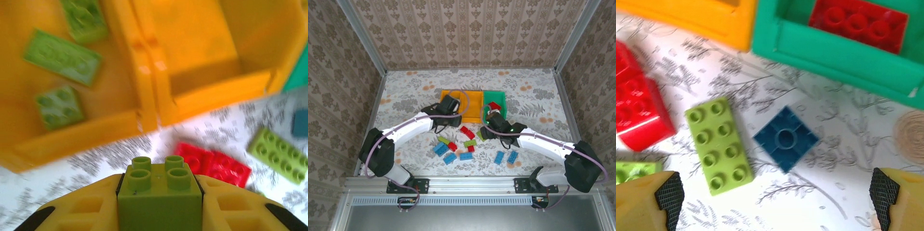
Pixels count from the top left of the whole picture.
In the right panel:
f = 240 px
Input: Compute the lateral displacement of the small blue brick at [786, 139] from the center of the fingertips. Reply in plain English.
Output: 0.8 cm to the right, more or less.
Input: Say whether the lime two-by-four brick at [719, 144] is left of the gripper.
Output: yes
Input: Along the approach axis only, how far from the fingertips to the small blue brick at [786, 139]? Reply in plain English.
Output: Estimated 6.0 cm.
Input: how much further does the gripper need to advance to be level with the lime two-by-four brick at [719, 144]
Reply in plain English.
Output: Around 6.9 cm forward.
